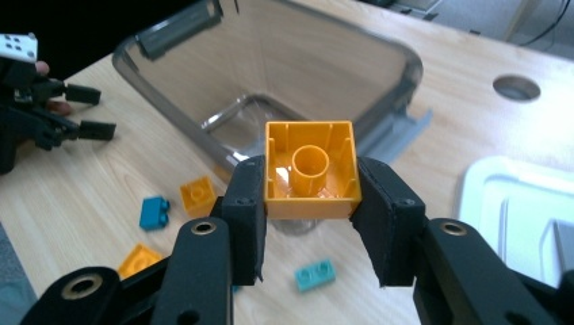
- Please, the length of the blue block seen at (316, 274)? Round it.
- ~3 cm
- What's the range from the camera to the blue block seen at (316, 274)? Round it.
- ~24 cm
